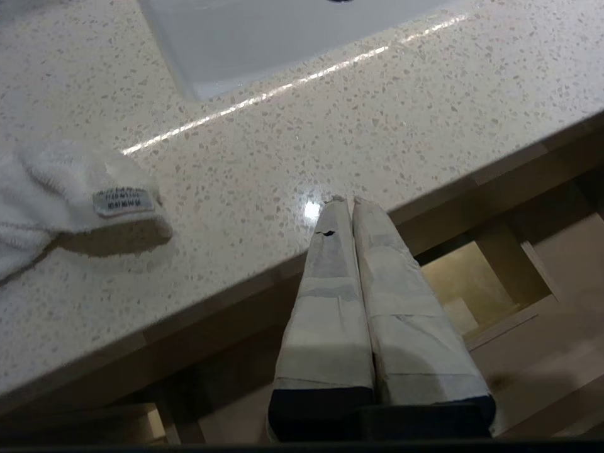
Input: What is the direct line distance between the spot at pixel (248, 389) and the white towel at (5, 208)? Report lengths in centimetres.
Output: Approximately 58.9cm.
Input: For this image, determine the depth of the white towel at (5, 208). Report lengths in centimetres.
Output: Approximately 23.2cm.
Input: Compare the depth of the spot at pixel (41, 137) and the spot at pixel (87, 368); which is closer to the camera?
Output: The spot at pixel (87, 368).
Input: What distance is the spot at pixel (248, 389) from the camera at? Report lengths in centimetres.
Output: Approximately 73.0cm.
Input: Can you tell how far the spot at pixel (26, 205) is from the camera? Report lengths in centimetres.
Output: Approximately 22.9cm.
